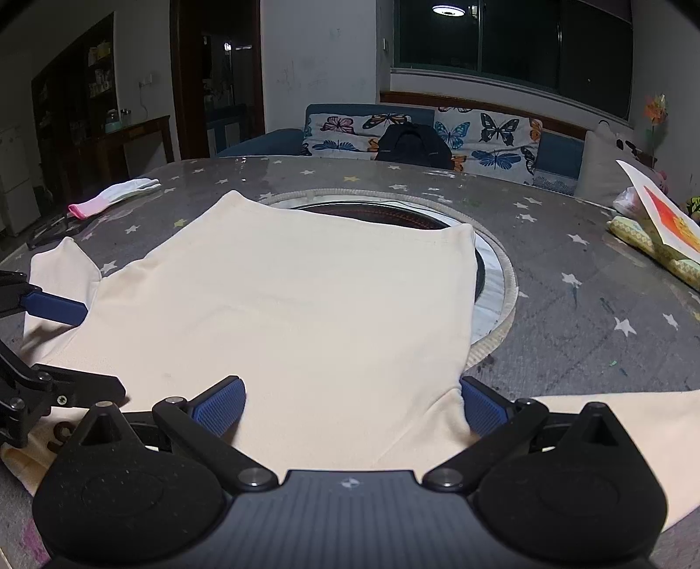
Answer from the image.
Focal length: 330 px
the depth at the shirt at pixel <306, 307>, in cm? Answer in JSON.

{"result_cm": 21.6}

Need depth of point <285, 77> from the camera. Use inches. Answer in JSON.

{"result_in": 68.5}

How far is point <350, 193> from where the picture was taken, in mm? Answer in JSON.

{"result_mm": 409}

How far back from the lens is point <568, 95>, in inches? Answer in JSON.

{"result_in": 69.1}

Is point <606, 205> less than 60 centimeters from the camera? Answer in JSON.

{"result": false}

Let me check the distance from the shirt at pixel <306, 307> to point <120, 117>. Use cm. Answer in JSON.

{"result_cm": 333.9}

